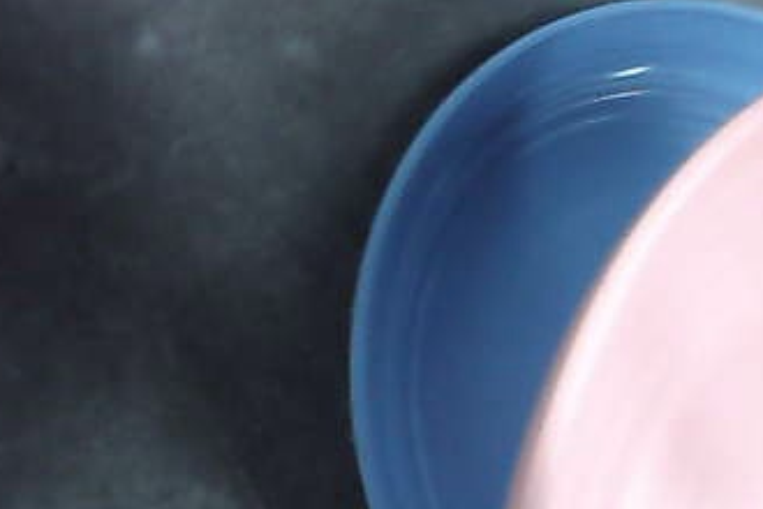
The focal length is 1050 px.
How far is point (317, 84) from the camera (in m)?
0.254
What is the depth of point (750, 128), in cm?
13.8
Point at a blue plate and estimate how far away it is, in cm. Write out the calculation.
Pixel: (521, 181)
Edge pixels: (368, 498), (692, 0)
Size in pixels = √((692 - 368)² + (498 - 0)²) = 594 px
Physical size ≈ 14.3 cm
Depth = focal length · physical size / size in pixels = 1050 · 14.3 / 594 = 25.3 cm
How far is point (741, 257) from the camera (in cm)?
14.4
